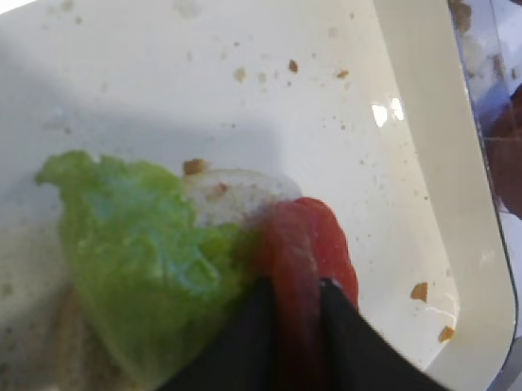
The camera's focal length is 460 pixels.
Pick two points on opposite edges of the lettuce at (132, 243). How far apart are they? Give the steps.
Physical span ~ 4.0 cm
Edges: (84, 308), (181, 179)
Apparent span = sqrt((181 - 84)**2 + (308 - 179)**2) = 161 px
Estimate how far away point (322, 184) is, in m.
0.165
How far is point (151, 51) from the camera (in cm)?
12.3
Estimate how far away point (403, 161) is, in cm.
19.0
